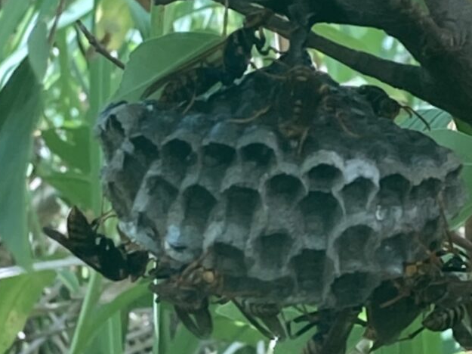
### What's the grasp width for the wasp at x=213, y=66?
About 0.5 centimetres.

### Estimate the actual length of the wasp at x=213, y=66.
About 1.9 centimetres.

